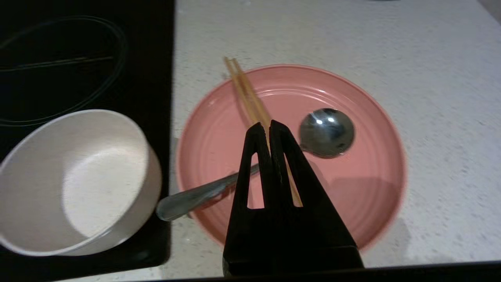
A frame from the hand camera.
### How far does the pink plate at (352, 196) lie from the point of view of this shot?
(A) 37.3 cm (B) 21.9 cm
(B) 21.9 cm

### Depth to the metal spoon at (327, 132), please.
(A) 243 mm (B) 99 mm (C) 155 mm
(A) 243 mm

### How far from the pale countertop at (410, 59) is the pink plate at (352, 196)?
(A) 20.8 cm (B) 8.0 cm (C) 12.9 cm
(A) 20.8 cm

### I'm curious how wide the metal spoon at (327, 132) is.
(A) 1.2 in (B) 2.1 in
(B) 2.1 in

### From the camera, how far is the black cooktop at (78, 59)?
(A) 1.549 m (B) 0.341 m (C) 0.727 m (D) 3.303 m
(B) 0.341 m

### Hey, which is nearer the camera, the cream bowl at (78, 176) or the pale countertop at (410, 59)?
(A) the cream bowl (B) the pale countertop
(A) the cream bowl

